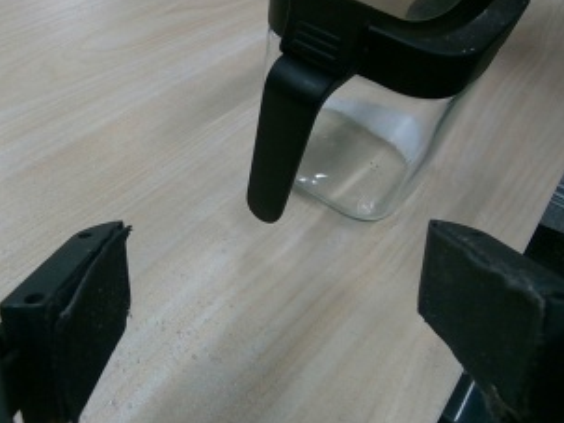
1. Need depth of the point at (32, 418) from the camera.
Around 6.4 cm.
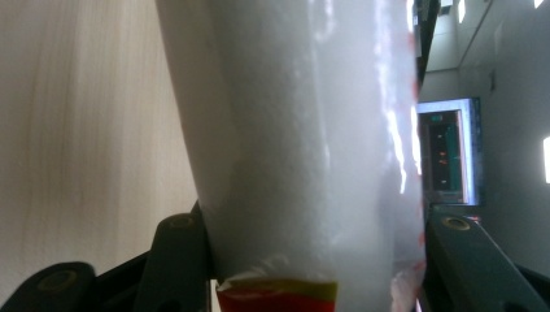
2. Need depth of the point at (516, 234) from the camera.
Around 276.8 cm.
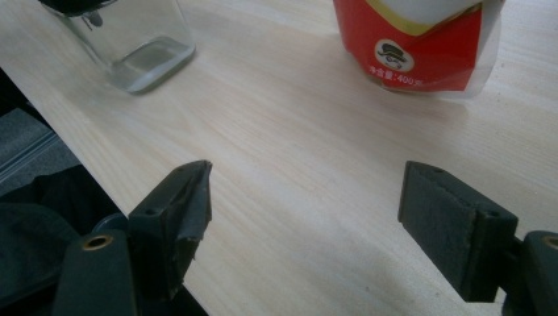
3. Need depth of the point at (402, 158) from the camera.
Around 15.8 cm.
